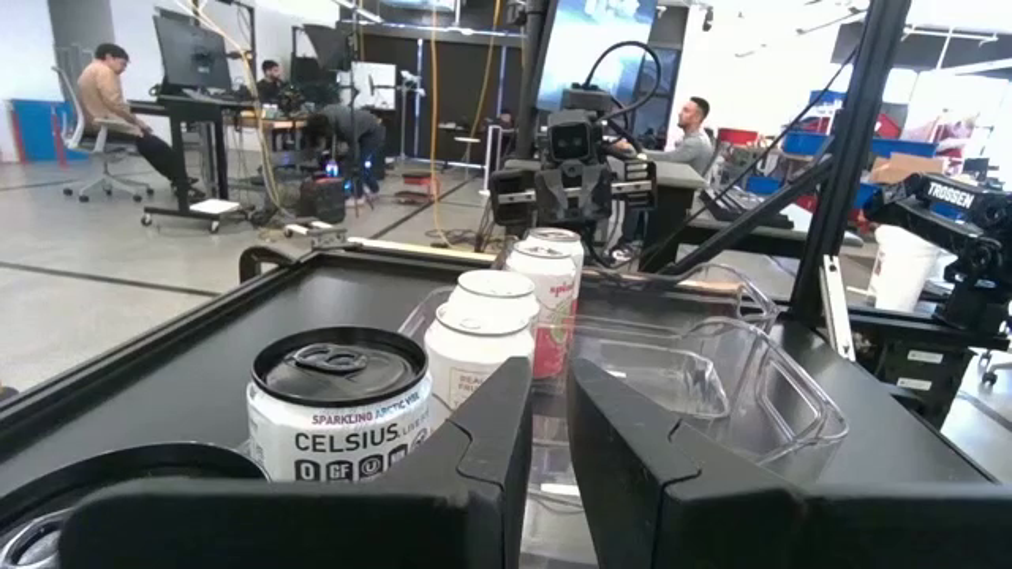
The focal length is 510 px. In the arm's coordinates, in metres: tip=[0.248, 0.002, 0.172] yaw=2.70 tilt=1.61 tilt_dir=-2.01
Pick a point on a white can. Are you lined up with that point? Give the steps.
White can: pixel (339, 389)
Where the gripper would land, going straight down: below the picture
Offset right in the picture ≈ -0.060 m
Offset up in the picture ≈ 0.038 m
Picture right, in the arm's axes = (cos(yaw), sin(yaw)) = (cos(2.70), sin(2.70)) = (-0.904, 0.427)
Picture up, in the arm's axes = (-sin(yaw), cos(yaw)) = (-0.427, -0.904)
Move = offset right · picture right + offset up · picture up = -0.060 · (-0.904, 0.427) + 0.038 · (-0.427, -0.904) = (0.038, -0.060) m
Goal = tip + move = (0.248, 0.002) + (0.038, -0.060) = (0.286, -0.058) m
Length of the move = √(0.038² + (-0.060)²) = 0.071 m
Lined up (within 0.02 m)? 0.071 ≥ 0.02, so no
